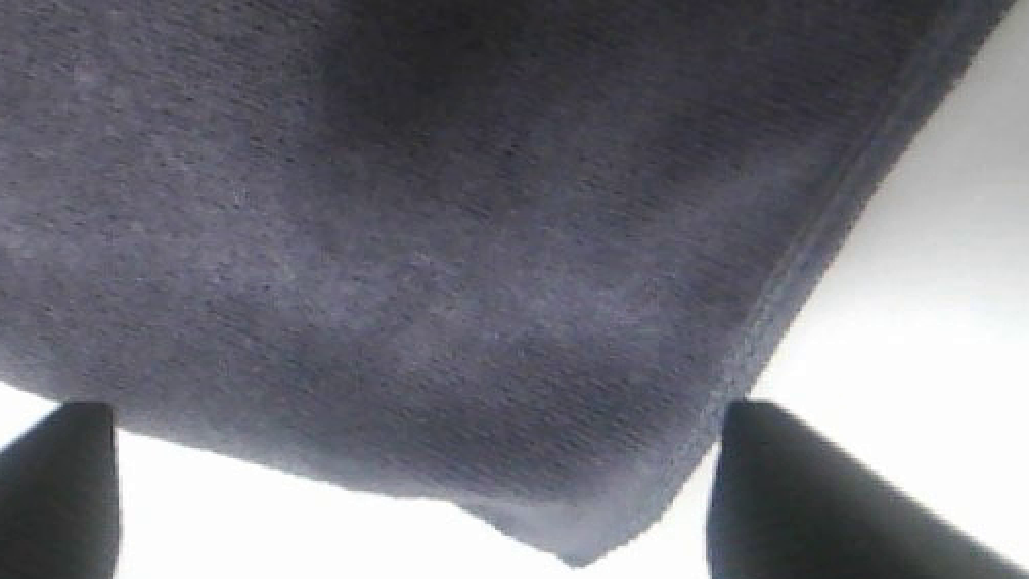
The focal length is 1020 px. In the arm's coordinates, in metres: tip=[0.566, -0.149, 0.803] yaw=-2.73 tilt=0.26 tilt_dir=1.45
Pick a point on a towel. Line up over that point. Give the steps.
Towel: pixel (375, 123)
Going straight down, the gripper lands at: (455, 214)
Offset right in the picture ≈ -0.013 m
Offset up in the picture ≈ 0.015 m
Picture right, in the arm's axes = (cos(yaw), sin(yaw)) = (cos(-2.73), sin(-2.73)) = (-0.916, -0.400)
Picture up, in the arm's axes = (-sin(yaw), cos(yaw)) = (0.400, -0.916)
Move = offset right × picture right + offset up × picture up = -0.013 × (-0.916, -0.400) + 0.015 × (0.400, -0.916) = (0.018, -0.009) m
Goal = tip + move = (0.566, -0.149) + (0.018, -0.009) = (0.584, -0.158) m
Length of the move = √(0.018² + (-0.009)²) = 0.02012 m
Lined up to begin with (within 0.02 m)? 0.02012 ≥ 0.02, so no
